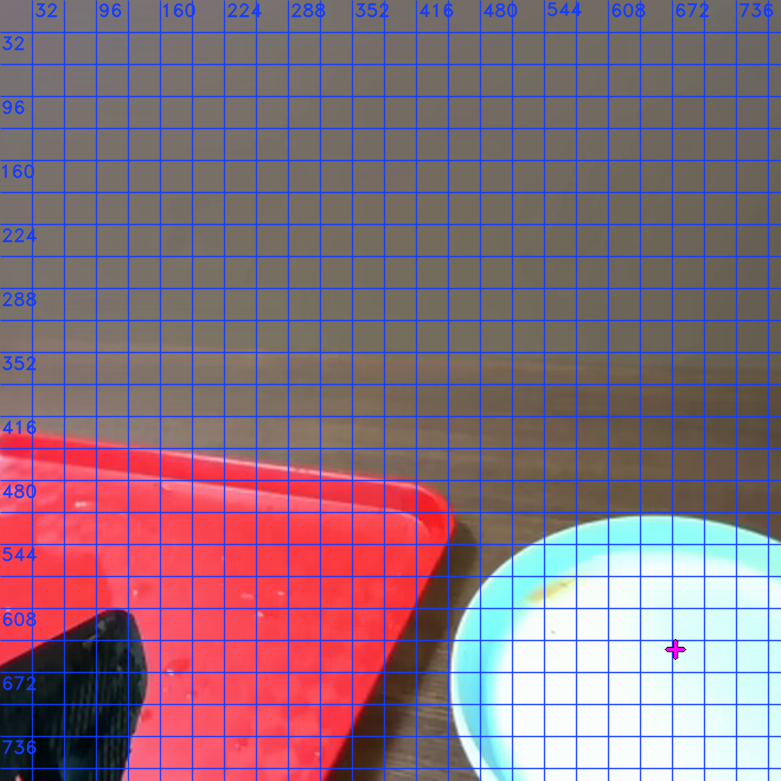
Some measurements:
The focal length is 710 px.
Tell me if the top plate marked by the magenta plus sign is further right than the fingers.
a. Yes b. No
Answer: a
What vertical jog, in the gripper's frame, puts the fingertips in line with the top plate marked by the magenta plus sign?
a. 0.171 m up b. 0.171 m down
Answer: b
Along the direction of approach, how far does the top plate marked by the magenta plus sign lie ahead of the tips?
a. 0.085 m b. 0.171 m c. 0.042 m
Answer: b
